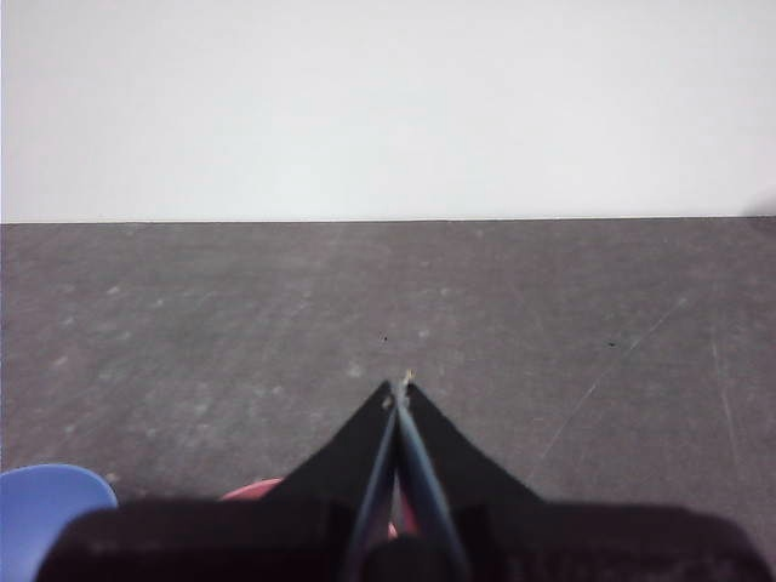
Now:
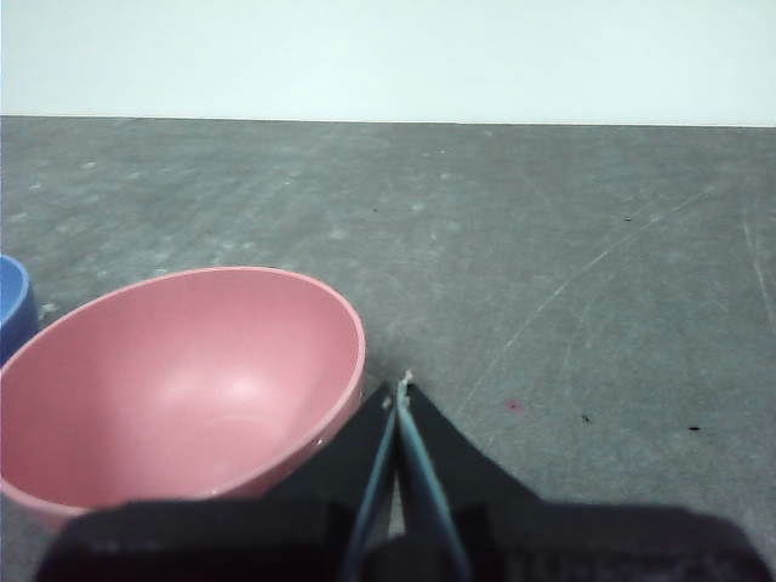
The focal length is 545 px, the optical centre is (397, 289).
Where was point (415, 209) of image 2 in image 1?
[421, 335]
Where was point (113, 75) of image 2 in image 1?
[123, 186]
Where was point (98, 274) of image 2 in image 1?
[148, 434]
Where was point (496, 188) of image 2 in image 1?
[492, 306]
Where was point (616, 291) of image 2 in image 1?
[605, 434]
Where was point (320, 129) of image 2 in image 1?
[323, 232]
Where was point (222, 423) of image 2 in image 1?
out of view
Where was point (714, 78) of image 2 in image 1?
[681, 175]
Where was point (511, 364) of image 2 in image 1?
hidden
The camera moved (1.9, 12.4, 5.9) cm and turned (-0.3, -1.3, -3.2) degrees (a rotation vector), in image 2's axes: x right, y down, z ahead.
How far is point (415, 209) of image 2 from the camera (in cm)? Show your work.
Same point in image 1: (421, 335)
Lens distortion: small
Without the rotation = (421, 335) rotated by (0.3, 1.3, 3.2) degrees = (431, 334)
Shift in y = 334 − 209 = 125 px
Pixels from centre = 334 − 289 = 45 px
Depth = (focal length × move down − pixels from centre × move ahead) ÷ shift = (545 × 12.4 − 45 × 5.9) ÷ 125 = (6758 − 265.5) ÷ 125 = 6492.5 ÷ 125 = 51.9 cm
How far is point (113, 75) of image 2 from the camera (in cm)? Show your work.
Same point in image 1: (123, 186)
Lens distortion: small
Without the rotation = (123, 186) rotated by (0.3, 1.3, 3.2) degrees = (144, 170)
Shift in y = 170 − 75 = 95 px
Pixels from centre = 170 − 289 = -119 px
Depth = (focal length × move down − pixels from centre × move ahead) ÷ shift = (545 × 12.4 − (-119) × 5.9) ÷ 95 = (6758 − (-702.1)) ÷ 95 = 7460.1 ÷ 95 = 78.5 cm
